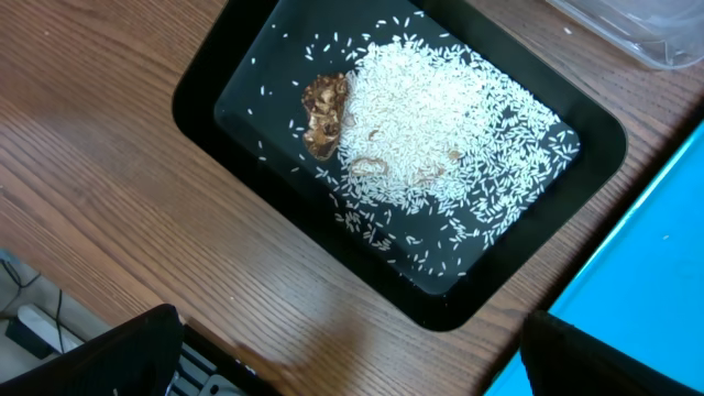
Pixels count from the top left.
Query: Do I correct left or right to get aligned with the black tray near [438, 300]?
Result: right
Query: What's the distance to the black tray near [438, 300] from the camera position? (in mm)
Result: 289 mm
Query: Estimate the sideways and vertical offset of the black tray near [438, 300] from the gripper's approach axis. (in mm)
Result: right by 69 mm, down by 129 mm
